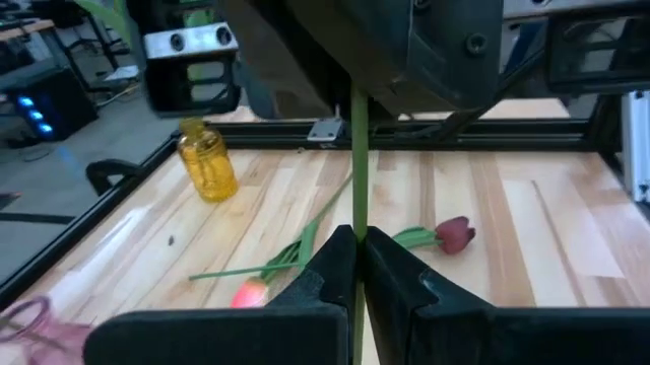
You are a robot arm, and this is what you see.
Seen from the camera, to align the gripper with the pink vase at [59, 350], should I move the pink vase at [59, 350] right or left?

right

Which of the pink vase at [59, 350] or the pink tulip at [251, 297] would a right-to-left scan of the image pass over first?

the pink tulip

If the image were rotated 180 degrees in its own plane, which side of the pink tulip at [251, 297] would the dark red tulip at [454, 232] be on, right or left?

left

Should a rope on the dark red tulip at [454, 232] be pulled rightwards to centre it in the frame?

no

